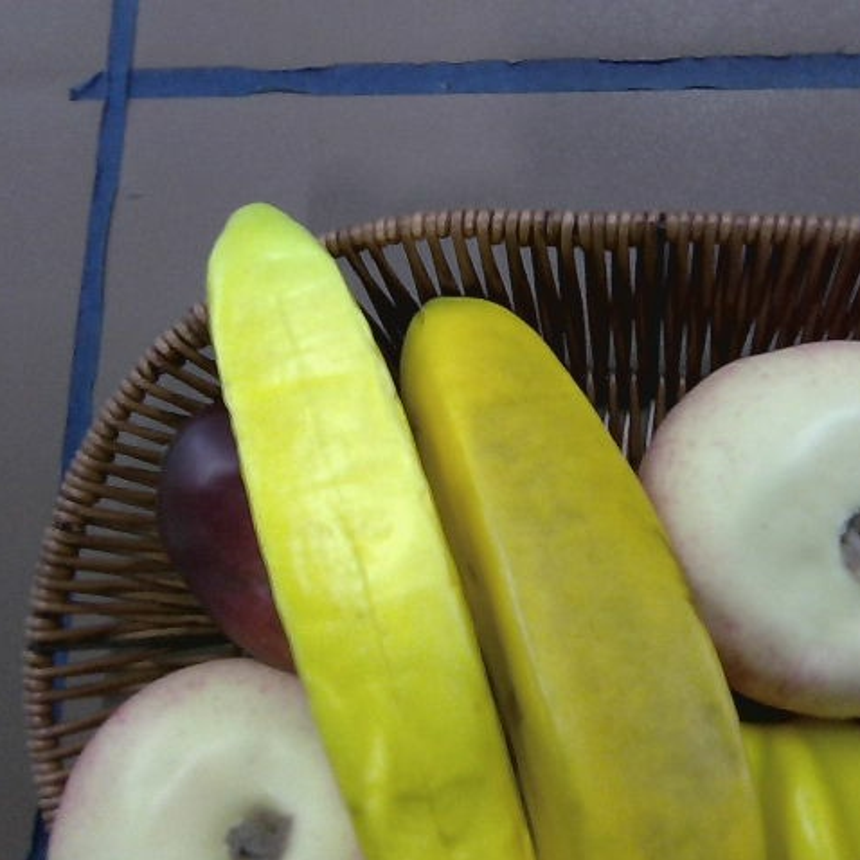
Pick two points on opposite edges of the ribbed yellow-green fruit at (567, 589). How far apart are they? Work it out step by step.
Actual size: about 3.9 cm
Edge pixels: (476, 616), (673, 558)
Size in pixels = sqrt((673 - 476)^2 + (616 - 558)^2) = 205 px
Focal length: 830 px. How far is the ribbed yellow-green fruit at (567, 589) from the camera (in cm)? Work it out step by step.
Distance from the camera = focal length * actual size / size in pixels = 830 * 3.9 / 205 = 15.8 cm
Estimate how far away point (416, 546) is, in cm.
15.6
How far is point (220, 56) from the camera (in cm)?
26.9
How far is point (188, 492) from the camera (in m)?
0.201
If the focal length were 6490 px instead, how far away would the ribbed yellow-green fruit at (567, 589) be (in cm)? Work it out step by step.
Distance from the camera = focal length * actual size / size in pixels = 6490 * 3.9 / 205 = 123.5 cm
